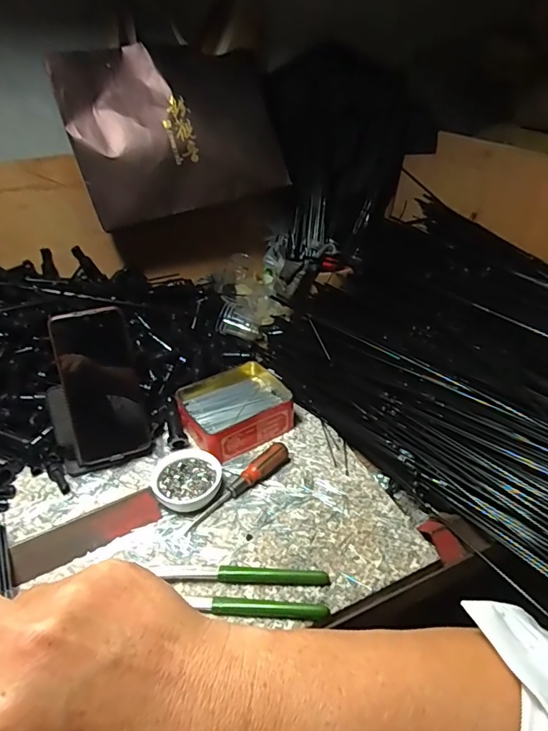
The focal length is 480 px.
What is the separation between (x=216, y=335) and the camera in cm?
75.6

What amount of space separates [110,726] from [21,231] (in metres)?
0.74

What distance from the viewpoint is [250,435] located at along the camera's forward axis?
572mm

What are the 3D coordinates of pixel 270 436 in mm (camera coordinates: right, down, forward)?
(-5, 87, 589)

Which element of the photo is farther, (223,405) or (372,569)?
(223,405)

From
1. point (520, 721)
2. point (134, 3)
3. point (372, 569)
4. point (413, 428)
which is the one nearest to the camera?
point (520, 721)

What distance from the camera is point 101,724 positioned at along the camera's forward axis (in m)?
0.15

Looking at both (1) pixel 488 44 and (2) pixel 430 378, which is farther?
(1) pixel 488 44

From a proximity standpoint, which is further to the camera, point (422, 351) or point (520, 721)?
point (422, 351)

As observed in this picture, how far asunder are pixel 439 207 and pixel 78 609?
0.77 m

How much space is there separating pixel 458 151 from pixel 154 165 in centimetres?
44.3

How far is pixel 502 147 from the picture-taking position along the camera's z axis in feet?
2.11

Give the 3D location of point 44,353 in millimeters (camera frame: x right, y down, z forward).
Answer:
(-294, -15, 614)

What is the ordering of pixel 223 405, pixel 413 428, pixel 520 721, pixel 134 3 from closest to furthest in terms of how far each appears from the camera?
pixel 520 721 → pixel 413 428 → pixel 223 405 → pixel 134 3

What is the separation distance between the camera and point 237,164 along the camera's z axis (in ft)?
2.29

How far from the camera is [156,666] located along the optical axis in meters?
0.16

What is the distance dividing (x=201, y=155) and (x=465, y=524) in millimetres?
573

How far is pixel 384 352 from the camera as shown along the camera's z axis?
609 mm

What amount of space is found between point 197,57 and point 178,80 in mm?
64

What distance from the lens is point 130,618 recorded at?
0.17 metres

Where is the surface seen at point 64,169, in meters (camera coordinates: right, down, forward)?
(-0.314, -0.293, 0.718)

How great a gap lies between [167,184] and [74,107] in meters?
0.14

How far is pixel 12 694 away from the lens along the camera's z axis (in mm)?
142
